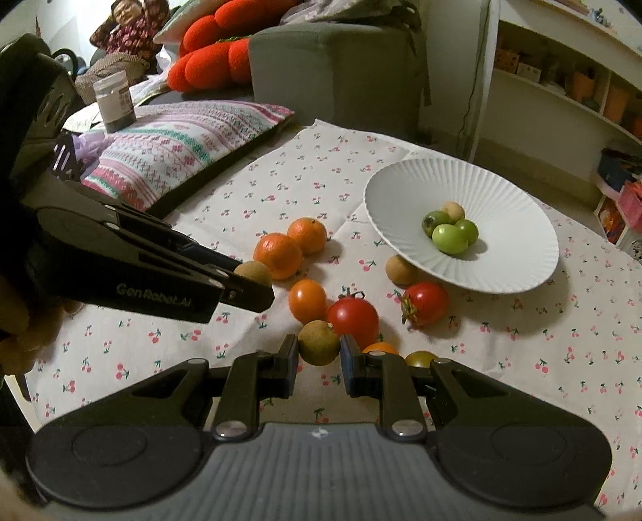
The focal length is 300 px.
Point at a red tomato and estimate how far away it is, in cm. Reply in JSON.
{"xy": [424, 301], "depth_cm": 21.2}
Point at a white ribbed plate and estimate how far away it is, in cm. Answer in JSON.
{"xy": [516, 252], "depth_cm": 25.4}
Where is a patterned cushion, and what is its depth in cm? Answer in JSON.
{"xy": [175, 142], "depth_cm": 35.7}
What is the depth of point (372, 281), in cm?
26.5
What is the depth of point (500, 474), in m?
0.04
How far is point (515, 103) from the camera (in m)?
0.89
